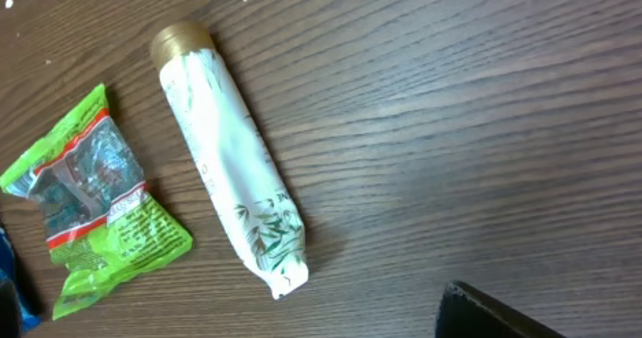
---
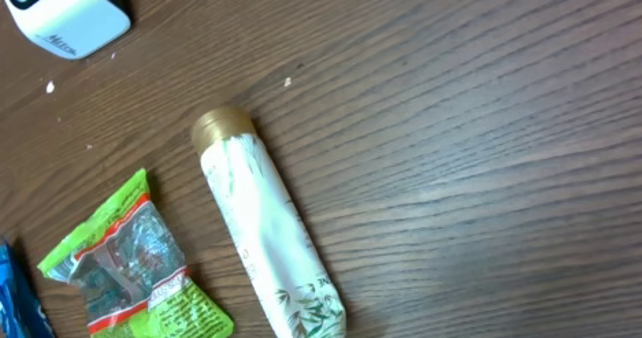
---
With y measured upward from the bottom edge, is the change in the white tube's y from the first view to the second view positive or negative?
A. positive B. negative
B
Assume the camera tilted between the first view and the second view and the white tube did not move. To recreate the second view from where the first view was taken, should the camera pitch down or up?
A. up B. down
A
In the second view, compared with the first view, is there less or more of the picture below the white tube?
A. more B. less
B
